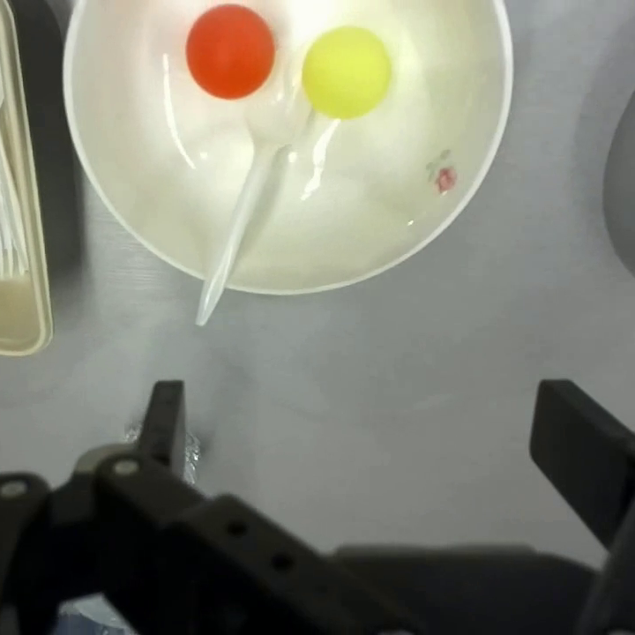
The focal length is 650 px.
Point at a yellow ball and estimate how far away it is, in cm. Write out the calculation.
Position in the image: (347, 67)
Opposite edges: (302, 72), (392, 72)
Size in the image = 392 - 302 = 90 px
Actual size ~ 3.9 cm
Distance from the camera = focal length * actual size / size in the image = 650 * 3.9 / 90 = 28.2 cm
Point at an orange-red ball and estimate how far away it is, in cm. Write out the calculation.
Position in the image: (230, 47)
Opposite edges: (186, 52), (274, 52)
Size in the image = 274 - 186 = 88 px
Actual size ~ 3.8 cm
Distance from the camera = focal length * actual size / size in the image = 650 * 3.8 / 88 = 28.1 cm
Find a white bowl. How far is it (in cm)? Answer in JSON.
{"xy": [352, 217], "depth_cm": 32.7}
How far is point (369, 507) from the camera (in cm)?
52.3
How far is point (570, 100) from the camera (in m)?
0.318
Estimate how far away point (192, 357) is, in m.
0.444
